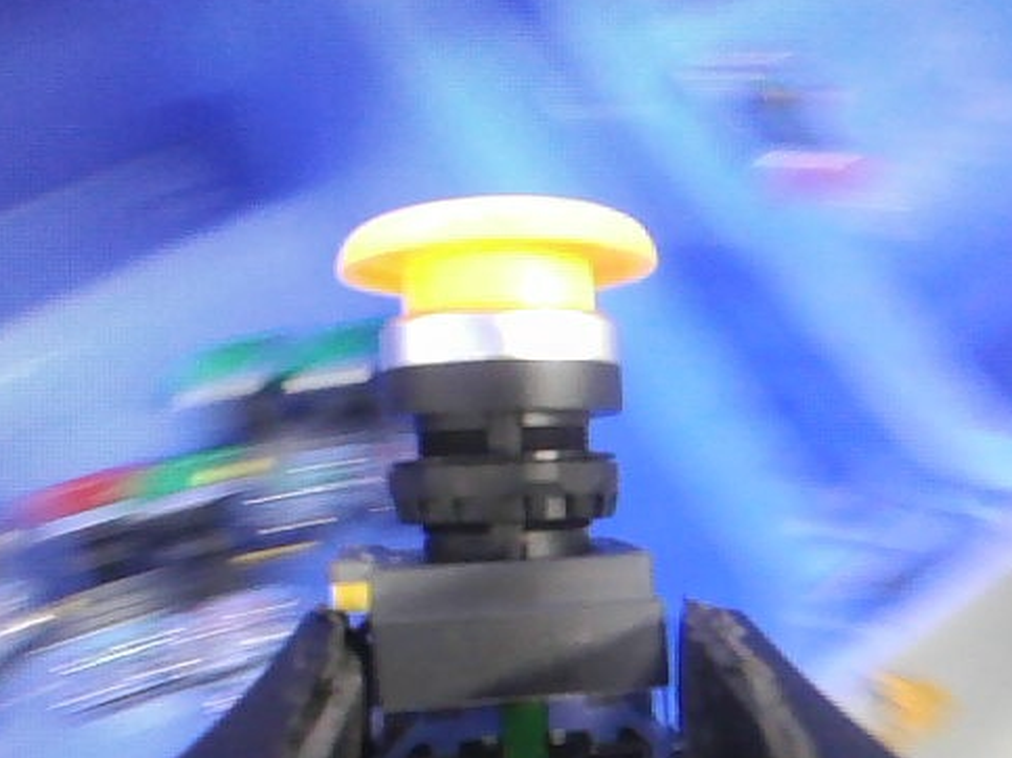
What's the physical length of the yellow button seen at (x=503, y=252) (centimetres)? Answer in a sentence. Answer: The longest measurement of the yellow button seen at (x=503, y=252) is around 3.7 centimetres.
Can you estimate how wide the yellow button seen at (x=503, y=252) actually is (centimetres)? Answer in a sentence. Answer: The true width of the yellow button seen at (x=503, y=252) is 1.2 centimetres.
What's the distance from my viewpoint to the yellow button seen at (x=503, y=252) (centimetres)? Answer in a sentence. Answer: The yellow button seen at (x=503, y=252) has a depth from the camera of 11.4 centimetres.
